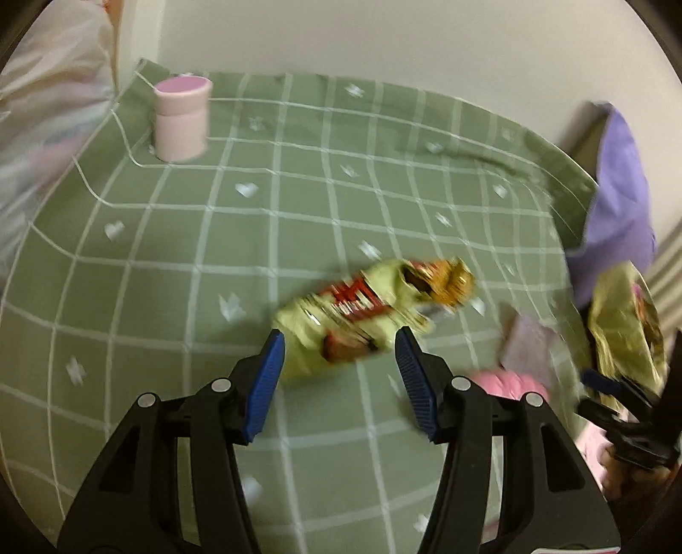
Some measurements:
Q: Could you estimate how far pixel (x=550, y=313) is from the camera? (Unit: millimeters) Return JSON.
A: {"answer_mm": 247}
Q: Work out how far the pink cylindrical jar at (x=182, y=119) is from the camera's viewpoint. (Unit: millimeters) Return JSON.
A: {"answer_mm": 152}
